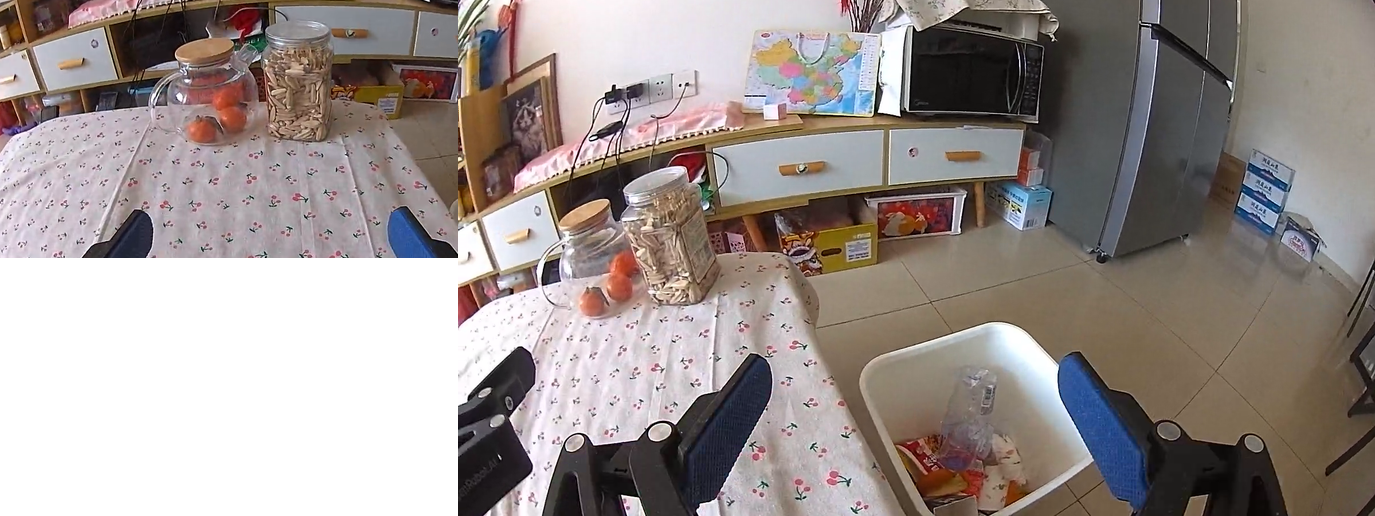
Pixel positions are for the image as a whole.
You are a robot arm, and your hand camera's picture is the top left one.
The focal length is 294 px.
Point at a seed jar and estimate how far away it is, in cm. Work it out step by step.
Position in the image: (298, 83)
Endpoints: (294, 141), (298, 21)
Size in the image = sqrt((298 - 294)^2 + (141 - 21)^2) = 120 px
True size: about 16.6 cm
Depth = focal length * true size / size in the image = 294 * 16.6 / 120 = 40.7 cm
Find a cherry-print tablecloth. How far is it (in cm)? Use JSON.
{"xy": [228, 195], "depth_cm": 34.0}
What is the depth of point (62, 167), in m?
0.381
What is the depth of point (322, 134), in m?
0.409
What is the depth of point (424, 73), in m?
1.021
